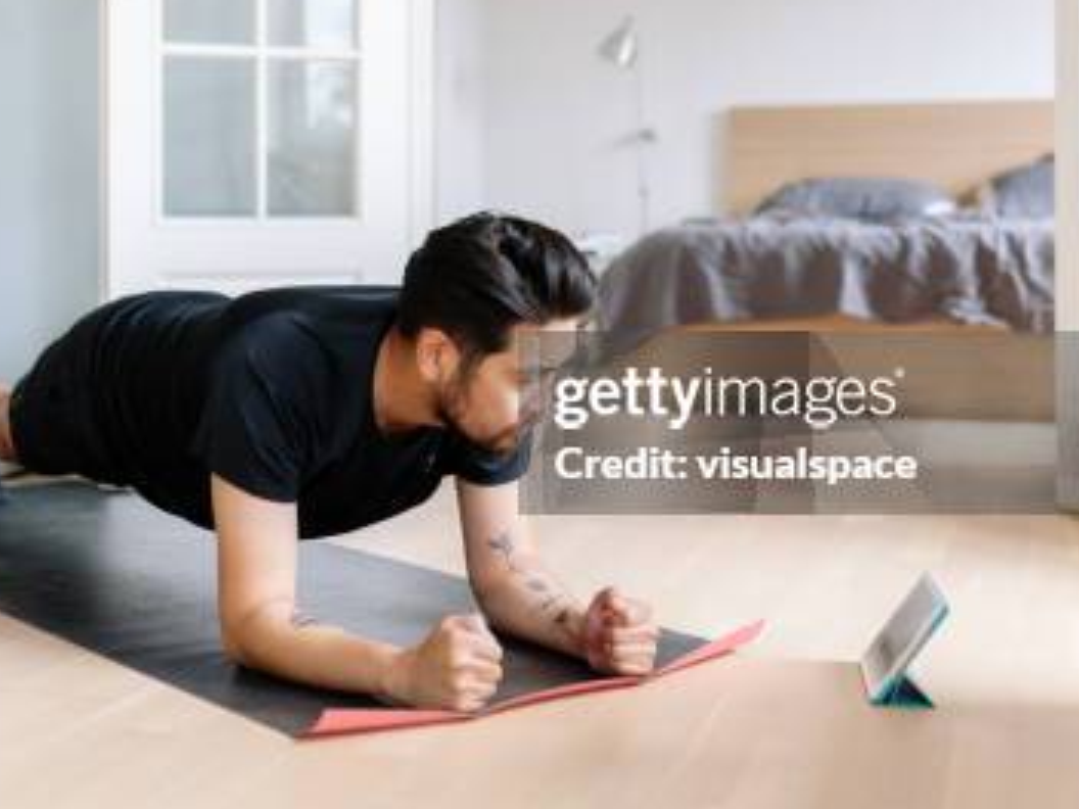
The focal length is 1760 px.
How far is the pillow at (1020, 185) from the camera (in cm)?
671.9
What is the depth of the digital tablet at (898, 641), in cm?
206.6
